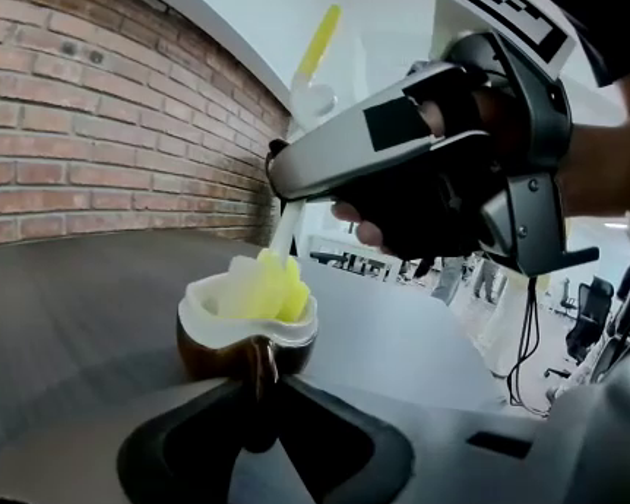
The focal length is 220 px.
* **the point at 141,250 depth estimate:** 353 millimeters.
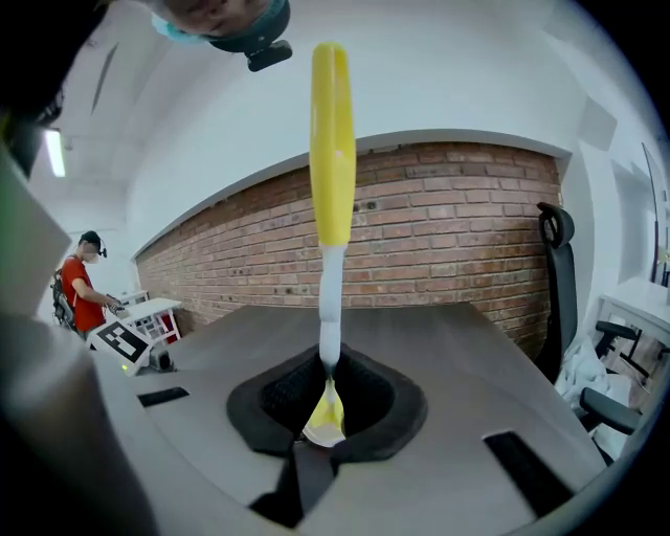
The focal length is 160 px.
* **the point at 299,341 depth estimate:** 502 millimeters.
